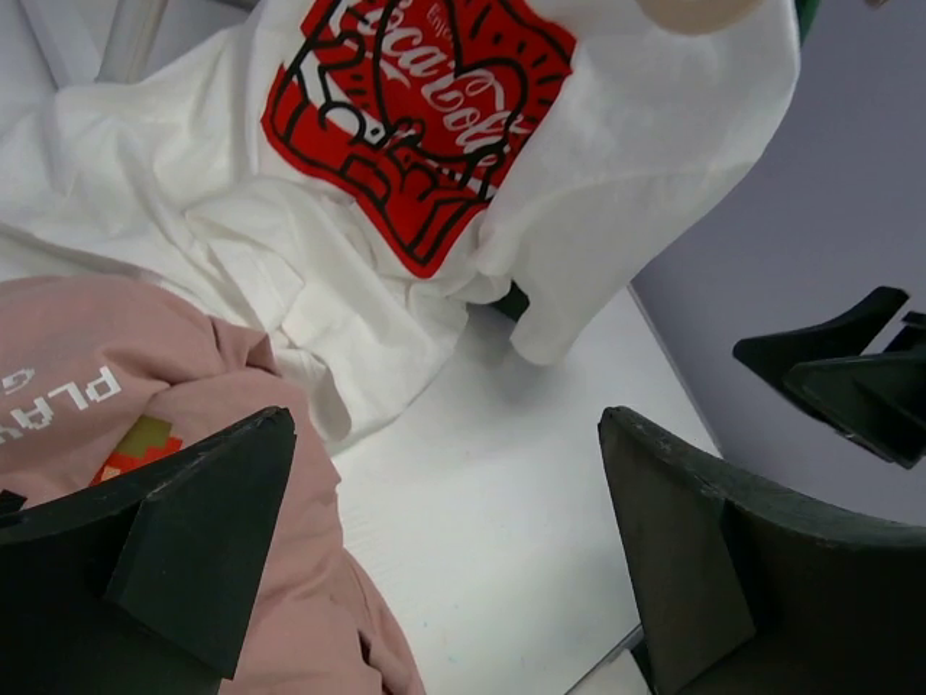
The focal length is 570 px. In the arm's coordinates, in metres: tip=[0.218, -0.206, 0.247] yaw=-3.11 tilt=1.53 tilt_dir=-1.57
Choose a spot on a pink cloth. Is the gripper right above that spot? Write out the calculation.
Pink cloth: pixel (117, 375)
Spot straight below the gripper: (202, 600)
Error right in the image ≈ -0.079 m
Error up in the image ≈ 0.070 m
Image right, in the arm's axes = (cos(yaw), sin(yaw)) = (cos(-3.11), sin(-3.11)) = (-1.000, -0.032)
Image up, in the arm's axes = (-sin(yaw), cos(yaw)) = (0.032, -1.000)
Move = error right × image right + error up × image up = -0.079 × (-1.000, -0.032) + 0.070 × (0.032, -1.000) = (0.081, -0.067) m
Goal = tip + move = (0.218, -0.206) + (0.081, -0.067) = (0.299, -0.273) m
Distance to move = √(0.081² + (-0.067)²) = 0.105 m
Lined up (within 0.02 m)? 0.105 ≥ 0.02, so no
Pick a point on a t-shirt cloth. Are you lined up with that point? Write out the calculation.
T-shirt cloth: pixel (349, 170)
Spot straight below the gripper: (202, 600)
Error right in the image ≈ 0.021 m
Error up in the image ≈ 0.349 m
Image right, in the arm's axes = (cos(yaw), sin(yaw)) = (cos(-3.11), sin(-3.11)) = (-1.000, -0.032)
Image up, in the arm's axes = (-sin(yaw), cos(yaw)) = (0.032, -1.000)
Move = error right × image right + error up × image up = 0.021 × (-1.000, -0.032) + 0.349 × (0.032, -1.000) = (-0.010, -0.350) m
Goal = tip + move = (0.218, -0.206) + (-0.010, -0.350) = (0.208, -0.556) m
Distance to move = √((-0.010)² + (-0.350)²) = 0.350 m
Lined up (within 0.02 m)? 0.350 ≥ 0.02, so no
